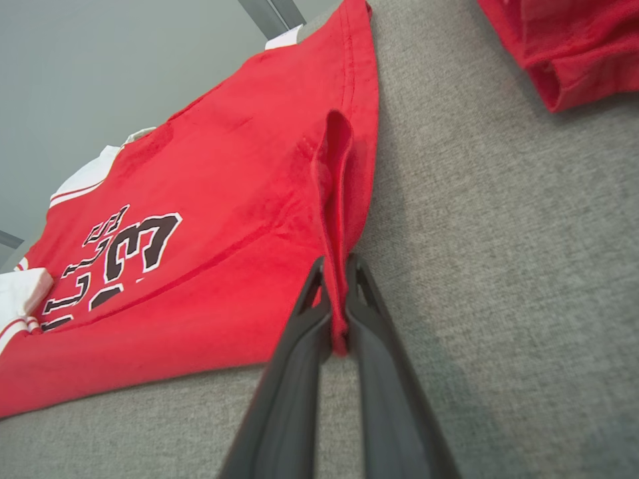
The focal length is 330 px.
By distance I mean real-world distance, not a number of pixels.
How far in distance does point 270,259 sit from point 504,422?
0.10 meters

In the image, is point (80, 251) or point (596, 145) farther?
point (80, 251)

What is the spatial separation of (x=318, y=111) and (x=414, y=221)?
0.09 meters

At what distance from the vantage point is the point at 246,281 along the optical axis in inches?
5.66

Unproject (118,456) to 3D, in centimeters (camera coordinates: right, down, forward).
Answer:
(-9.3, 10.0, 15.0)

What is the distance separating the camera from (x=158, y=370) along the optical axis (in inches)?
5.87

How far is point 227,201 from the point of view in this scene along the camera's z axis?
0.17 metres

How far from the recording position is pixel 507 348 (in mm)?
90

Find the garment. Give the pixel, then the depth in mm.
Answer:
(214, 219), 172 mm

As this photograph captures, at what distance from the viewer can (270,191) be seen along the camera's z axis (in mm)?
153

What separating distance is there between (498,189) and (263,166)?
112 mm

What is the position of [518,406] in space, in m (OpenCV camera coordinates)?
(0.052, 0.044, 0.084)

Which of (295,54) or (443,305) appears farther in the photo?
(295,54)

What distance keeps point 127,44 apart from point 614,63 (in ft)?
2.19

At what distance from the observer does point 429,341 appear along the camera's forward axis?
101 millimetres

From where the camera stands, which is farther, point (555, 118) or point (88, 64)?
point (88, 64)

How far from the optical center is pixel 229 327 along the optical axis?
0.13 m

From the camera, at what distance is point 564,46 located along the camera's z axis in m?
0.09
